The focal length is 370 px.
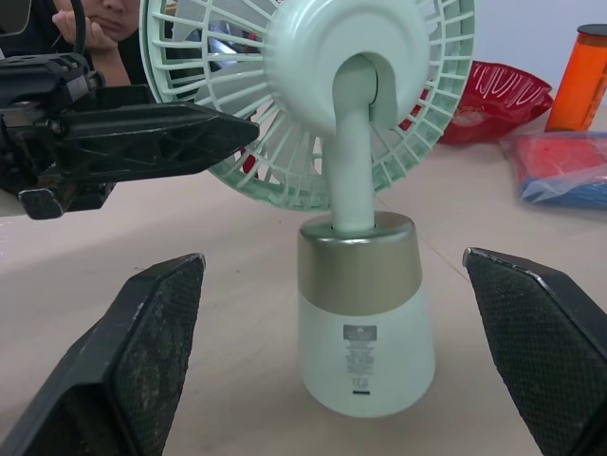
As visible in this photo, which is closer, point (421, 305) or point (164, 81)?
point (164, 81)

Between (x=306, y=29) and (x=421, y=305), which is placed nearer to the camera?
(x=306, y=29)

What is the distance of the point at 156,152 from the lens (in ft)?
0.447

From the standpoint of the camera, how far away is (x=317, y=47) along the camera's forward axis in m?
0.116

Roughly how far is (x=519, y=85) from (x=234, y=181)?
19.63 inches

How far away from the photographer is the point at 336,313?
17.3cm

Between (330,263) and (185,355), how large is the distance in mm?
93

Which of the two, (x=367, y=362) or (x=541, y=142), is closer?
(x=367, y=362)

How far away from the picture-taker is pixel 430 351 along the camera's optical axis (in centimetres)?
19.5

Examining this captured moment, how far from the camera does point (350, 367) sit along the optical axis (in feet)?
0.586

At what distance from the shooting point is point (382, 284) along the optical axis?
0.548ft

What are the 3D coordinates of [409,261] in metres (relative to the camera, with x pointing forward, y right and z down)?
(0.173, 0.048, 0.015)

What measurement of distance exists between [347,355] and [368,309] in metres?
0.027

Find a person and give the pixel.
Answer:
(90,18)

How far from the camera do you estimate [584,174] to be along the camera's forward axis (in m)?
0.326

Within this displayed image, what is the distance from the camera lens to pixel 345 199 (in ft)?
0.536

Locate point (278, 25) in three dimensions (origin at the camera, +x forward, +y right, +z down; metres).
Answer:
(0.120, -0.009, -0.066)

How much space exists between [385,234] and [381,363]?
6.2 cm
